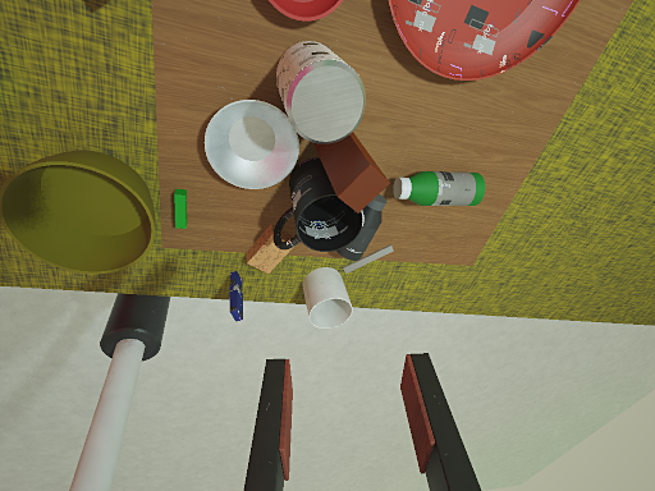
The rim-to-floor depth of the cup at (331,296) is 65 mm.
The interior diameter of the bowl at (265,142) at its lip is 104 mm.
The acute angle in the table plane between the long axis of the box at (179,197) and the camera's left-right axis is 77°.
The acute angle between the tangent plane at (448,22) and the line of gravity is 90°.
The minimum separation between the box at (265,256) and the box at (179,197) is 96 mm.
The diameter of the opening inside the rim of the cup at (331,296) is 67 mm.
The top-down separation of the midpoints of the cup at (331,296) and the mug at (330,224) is 194 mm.
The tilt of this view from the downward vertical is 40°.
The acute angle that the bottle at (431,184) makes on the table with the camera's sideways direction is 7°.
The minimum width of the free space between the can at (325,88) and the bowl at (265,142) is 7 mm.
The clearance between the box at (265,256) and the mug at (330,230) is 17 mm.
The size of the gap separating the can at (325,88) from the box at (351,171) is 15 mm.
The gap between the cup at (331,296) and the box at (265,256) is 71 mm.
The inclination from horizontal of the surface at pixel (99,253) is 77°.
